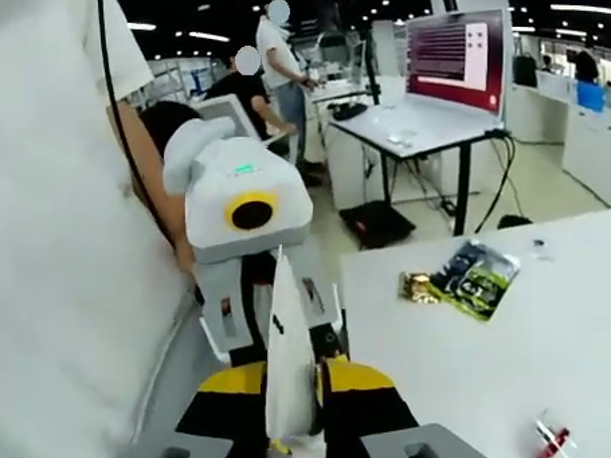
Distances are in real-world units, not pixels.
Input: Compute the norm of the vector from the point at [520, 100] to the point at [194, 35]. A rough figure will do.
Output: 494 cm.
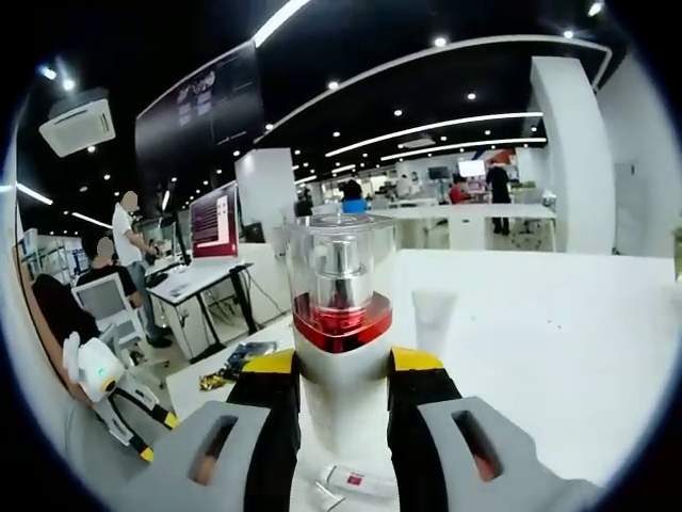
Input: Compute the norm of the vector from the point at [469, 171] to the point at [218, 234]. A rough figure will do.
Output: 500 cm.
